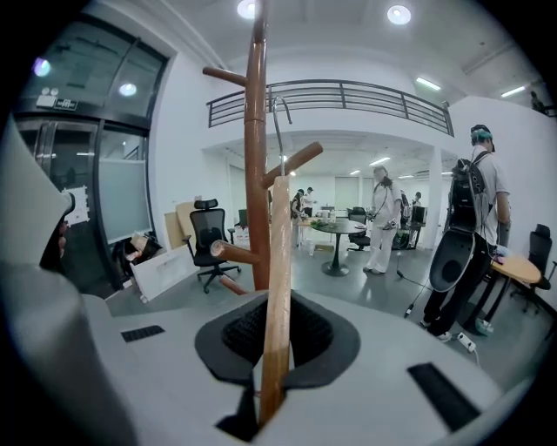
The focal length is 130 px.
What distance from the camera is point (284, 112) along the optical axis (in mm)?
2350

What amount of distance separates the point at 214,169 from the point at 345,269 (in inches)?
160.62

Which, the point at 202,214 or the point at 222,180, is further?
the point at 222,180

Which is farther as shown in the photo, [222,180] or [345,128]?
[222,180]

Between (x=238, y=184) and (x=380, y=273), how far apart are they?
16.817 ft

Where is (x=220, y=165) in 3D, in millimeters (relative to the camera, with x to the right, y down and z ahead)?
(-1880, -1839, 3669)

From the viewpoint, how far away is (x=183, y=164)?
2.357m

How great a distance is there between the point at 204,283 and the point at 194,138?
325.4 cm

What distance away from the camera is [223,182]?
3884 millimetres

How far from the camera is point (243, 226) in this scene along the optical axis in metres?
4.741

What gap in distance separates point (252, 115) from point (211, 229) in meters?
2.186

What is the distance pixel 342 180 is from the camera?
573.0 centimetres

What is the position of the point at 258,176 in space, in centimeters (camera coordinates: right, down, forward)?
(-3.1, -6.6, 17.3)

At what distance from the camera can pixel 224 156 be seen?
3830 mm

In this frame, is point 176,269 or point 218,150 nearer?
point 176,269

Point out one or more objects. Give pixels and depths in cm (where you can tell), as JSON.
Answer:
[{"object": "trunk", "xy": [254, 174], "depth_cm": 17.1}, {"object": "hanger", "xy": [278, 280]}]

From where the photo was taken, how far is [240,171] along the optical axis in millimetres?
4983

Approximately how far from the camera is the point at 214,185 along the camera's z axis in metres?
3.496
